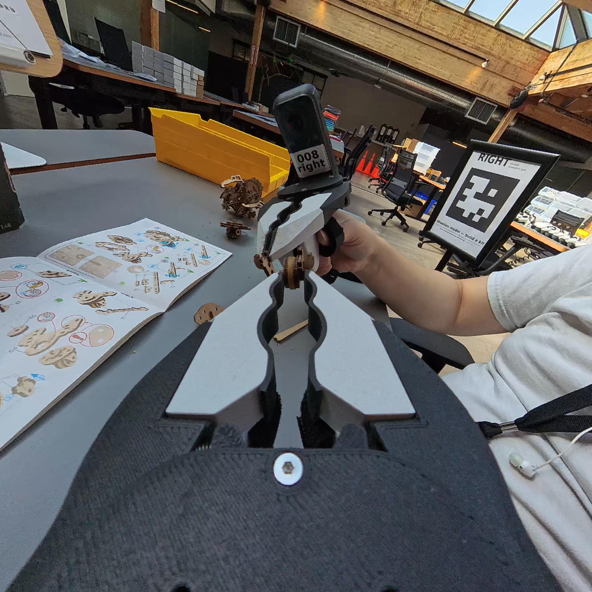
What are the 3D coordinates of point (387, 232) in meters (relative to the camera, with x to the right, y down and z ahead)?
(1.336, -0.923, 3.618)

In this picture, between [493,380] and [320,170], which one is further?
[493,380]

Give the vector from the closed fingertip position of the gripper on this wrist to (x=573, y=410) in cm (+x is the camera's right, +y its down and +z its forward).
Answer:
(27.2, 12.7, 9.0)

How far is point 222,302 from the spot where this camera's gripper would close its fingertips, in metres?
0.159

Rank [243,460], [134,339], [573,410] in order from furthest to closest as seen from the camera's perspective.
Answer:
[573,410] > [134,339] > [243,460]

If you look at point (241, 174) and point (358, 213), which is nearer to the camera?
point (241, 174)

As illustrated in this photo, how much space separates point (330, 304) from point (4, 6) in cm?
56.7

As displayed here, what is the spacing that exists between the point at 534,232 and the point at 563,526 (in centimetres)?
255.2

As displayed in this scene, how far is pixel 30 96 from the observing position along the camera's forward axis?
344.6cm

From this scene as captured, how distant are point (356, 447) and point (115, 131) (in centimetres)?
94.3

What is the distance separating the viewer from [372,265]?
1.141ft

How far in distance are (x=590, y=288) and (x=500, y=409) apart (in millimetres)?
187

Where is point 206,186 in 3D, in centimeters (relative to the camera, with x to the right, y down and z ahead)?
(-20.4, -25.0, 56.9)

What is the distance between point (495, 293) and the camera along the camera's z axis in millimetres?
392

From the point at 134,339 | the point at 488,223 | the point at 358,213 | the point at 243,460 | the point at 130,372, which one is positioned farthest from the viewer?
the point at 358,213

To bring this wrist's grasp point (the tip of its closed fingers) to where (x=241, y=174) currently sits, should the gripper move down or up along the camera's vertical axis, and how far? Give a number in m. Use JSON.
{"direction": "up", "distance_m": 0.266}

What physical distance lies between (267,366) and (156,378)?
33mm

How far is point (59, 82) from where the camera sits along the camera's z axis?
186.8 centimetres

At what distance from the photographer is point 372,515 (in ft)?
0.144

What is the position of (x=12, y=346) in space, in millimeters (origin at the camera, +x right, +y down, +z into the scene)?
(-197, 35, 173)

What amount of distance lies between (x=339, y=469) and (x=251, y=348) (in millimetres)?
44

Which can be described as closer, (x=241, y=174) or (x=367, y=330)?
(x=367, y=330)

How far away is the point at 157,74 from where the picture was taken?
8.340 feet

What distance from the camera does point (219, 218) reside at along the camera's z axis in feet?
1.506

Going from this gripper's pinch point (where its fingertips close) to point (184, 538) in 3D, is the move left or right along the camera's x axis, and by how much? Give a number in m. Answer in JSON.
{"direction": "left", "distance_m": 0.018}

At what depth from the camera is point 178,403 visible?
67 mm

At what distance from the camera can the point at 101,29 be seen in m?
2.711
